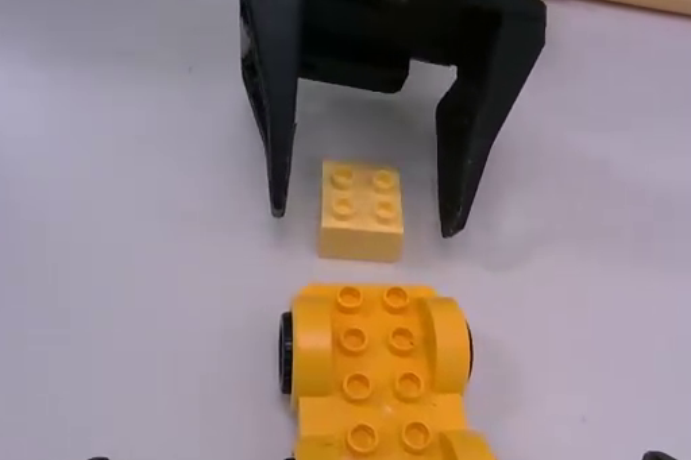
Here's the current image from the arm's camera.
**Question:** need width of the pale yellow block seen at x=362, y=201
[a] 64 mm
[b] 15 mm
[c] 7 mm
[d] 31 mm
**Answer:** [d] 31 mm

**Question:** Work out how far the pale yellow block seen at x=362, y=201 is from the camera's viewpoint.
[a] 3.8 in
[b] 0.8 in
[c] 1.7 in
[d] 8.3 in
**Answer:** [d] 8.3 in

